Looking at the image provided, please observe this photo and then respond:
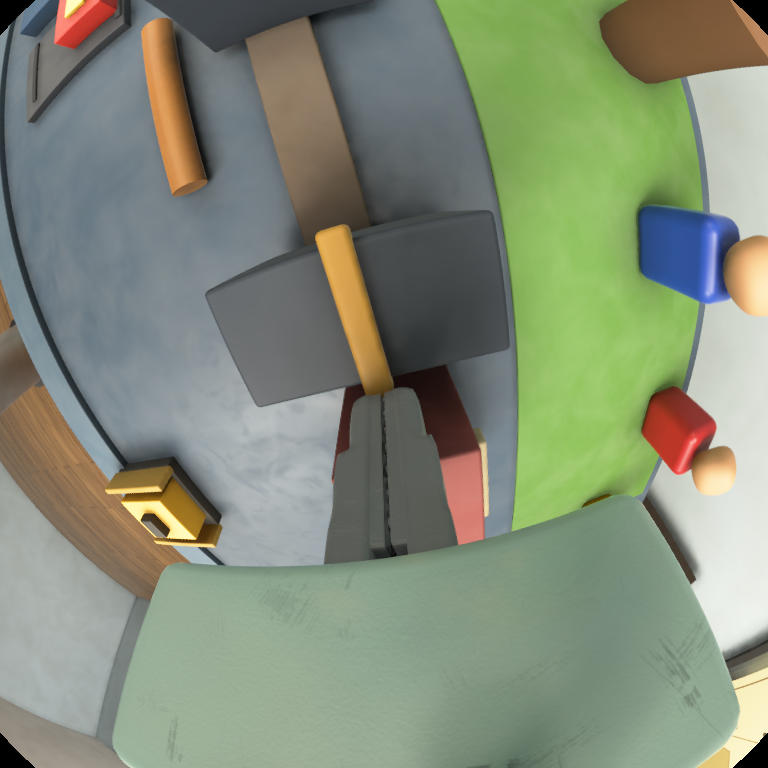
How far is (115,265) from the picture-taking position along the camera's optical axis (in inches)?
6.62

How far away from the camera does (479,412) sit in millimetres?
244

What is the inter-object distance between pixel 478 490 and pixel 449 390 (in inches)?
2.32

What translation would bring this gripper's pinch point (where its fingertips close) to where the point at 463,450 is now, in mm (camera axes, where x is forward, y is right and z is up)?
(-2, 34, -33)

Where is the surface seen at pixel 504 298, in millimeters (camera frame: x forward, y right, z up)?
(97, 40, 29)

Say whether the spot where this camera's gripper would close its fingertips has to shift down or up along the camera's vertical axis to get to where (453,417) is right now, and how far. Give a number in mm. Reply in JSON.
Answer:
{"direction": "down", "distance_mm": 20}

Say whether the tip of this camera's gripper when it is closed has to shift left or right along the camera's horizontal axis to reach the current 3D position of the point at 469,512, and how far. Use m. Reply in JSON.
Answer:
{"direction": "right", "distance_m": 0.045}

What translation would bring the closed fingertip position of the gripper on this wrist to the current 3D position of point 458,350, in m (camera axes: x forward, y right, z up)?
(-0.029, 0.025, 0.008)

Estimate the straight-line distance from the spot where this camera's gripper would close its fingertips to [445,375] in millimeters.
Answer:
67

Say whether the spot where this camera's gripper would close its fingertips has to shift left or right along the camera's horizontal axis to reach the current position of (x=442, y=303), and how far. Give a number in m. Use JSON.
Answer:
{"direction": "right", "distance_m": 0.018}

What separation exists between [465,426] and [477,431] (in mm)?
25

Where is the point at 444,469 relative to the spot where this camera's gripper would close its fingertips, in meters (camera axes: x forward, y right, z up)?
(0.001, 0.027, -0.042)

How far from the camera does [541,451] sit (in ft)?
0.868

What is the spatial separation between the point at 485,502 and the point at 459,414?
0.072 m

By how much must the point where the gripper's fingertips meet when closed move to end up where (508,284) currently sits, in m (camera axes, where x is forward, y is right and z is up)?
(0.056, 0.083, 0.064)

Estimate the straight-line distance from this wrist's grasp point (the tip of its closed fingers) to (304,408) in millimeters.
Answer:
122

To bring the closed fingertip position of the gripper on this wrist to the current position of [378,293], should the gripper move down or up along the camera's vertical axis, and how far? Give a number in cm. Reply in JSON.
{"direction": "up", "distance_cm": 2.5}

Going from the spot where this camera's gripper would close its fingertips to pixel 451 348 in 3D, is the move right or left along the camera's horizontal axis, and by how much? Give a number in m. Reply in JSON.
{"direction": "right", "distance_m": 0.023}

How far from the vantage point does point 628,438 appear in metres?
0.265

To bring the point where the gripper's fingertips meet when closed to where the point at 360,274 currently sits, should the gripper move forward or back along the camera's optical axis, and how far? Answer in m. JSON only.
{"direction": "back", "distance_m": 0.046}
